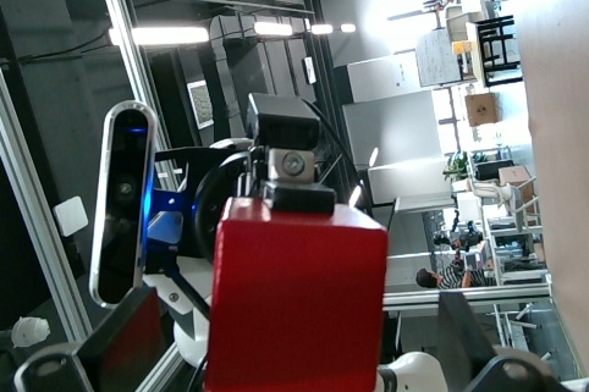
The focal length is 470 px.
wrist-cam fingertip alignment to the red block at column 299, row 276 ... left: 0.0 cm, up: 1.3 cm
